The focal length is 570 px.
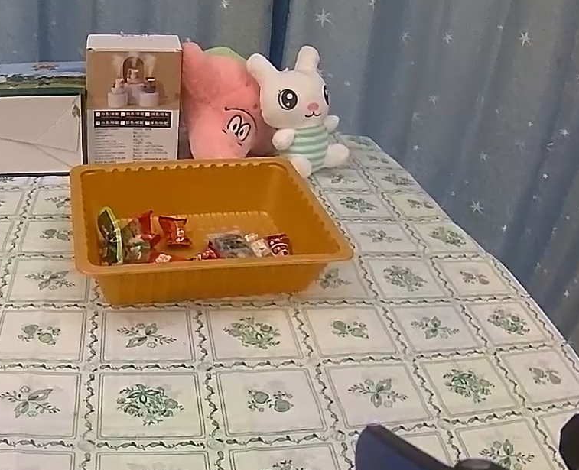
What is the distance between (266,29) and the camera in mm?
964

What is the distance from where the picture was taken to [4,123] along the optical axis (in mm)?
709

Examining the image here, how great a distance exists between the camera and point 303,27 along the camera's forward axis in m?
0.97

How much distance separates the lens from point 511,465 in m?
0.44

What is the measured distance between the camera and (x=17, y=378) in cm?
43.5

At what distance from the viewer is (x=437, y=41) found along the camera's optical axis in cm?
104.7

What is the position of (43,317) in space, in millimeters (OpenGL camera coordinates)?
(-234, -78, -509)

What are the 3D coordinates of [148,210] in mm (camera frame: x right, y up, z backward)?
(-171, 31, -683)

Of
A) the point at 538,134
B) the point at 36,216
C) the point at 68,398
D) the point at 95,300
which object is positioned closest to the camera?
the point at 68,398

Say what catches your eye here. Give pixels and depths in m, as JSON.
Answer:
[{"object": "orange tray", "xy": [326, 222], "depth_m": 0.622}, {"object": "small carton", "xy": [133, 100], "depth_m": 0.768}, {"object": "table", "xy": [414, 345], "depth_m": 0.570}, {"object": "pink plush", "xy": [223, 115], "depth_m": 0.823}, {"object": "white rabbit plush", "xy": [300, 111], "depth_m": 0.815}]

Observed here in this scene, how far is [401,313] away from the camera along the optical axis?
0.61 metres

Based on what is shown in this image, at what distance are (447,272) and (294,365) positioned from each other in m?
0.28

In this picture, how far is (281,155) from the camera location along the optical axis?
91.5cm

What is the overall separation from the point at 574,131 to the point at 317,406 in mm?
968

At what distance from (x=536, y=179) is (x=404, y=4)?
46.9 centimetres

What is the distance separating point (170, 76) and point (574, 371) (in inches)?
25.03

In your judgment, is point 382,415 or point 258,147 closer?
point 382,415

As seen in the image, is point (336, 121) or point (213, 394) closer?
point (213, 394)
